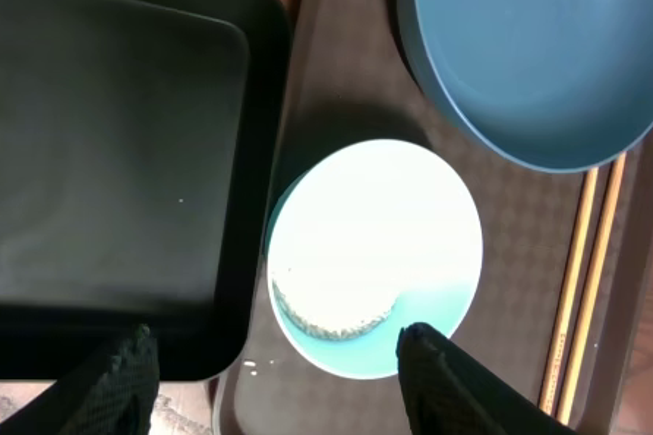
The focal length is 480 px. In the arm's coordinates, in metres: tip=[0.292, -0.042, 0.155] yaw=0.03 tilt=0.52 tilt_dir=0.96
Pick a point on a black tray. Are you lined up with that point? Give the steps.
Black tray: at (60, 53)
Where the gripper would land: (171, 230)
Offset right in the image ≈ -0.053 m
Offset up in the image ≈ 0.088 m
Image right, in the arm's axes = (cos(yaw), sin(yaw)) = (cos(0.03), sin(0.03)) = (1.000, 0.030)
Image up, in the arm's axes = (-sin(yaw), cos(yaw)) = (-0.030, 1.000)
Move = offset right * image right + offset up * image up = -0.053 * (1.000, 0.030) + 0.088 * (-0.030, 1.000) = (-0.056, 0.086) m
Goal = tip + move = (0.292, -0.042) + (-0.056, 0.086) = (0.236, 0.044) m
Distance to move = sqrt((-0.056)^2 + 0.086^2) = 0.103 m
Lined up (within 0.02 m)? 0.103 >= 0.02, so no
